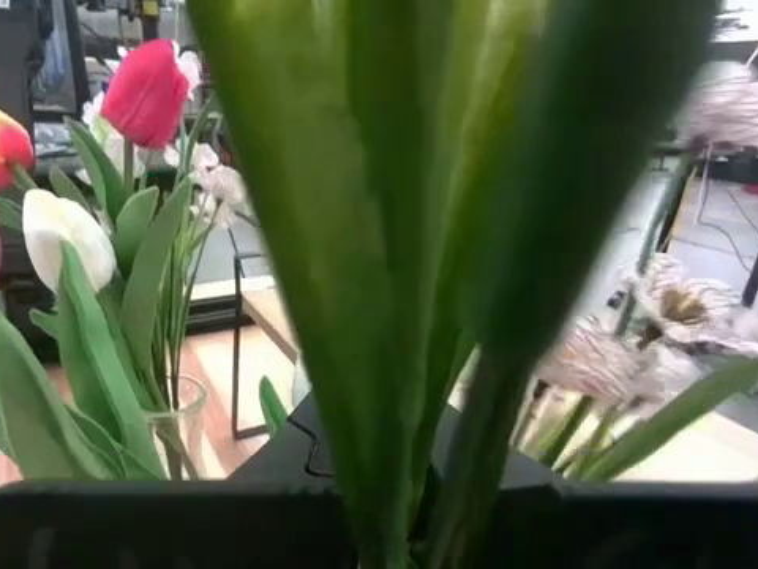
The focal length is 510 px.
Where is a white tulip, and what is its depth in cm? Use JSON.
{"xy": [84, 234], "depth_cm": 20.7}
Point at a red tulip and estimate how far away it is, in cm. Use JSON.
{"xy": [147, 89], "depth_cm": 22.2}
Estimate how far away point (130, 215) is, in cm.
23.4
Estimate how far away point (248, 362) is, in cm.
61.8
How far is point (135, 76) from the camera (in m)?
0.220
